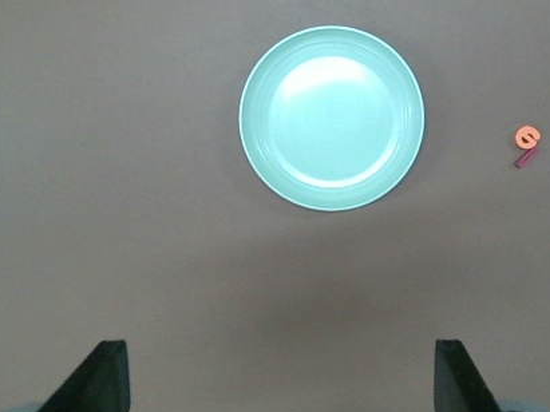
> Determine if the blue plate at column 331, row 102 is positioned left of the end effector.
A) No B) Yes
A
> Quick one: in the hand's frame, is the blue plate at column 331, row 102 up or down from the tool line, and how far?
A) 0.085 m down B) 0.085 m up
B
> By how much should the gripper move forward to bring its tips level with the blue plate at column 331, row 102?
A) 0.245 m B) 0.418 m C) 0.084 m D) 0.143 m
B
